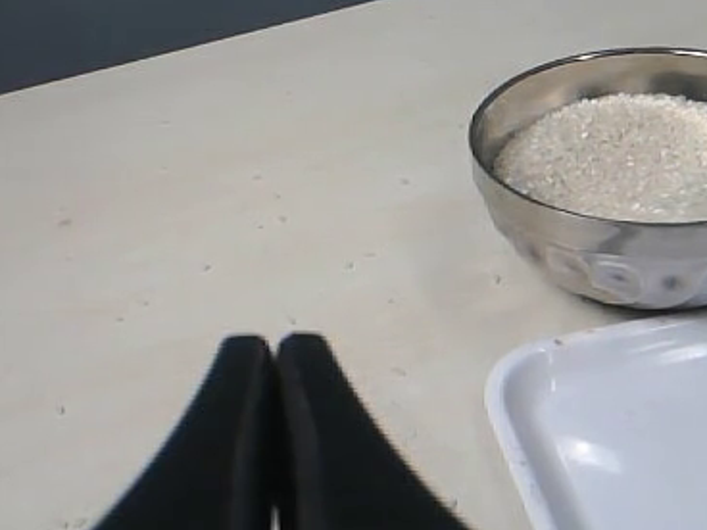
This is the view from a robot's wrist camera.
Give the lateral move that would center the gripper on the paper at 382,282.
no paper visible
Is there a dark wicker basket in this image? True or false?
false
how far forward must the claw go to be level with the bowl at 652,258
approx. 8.6 in
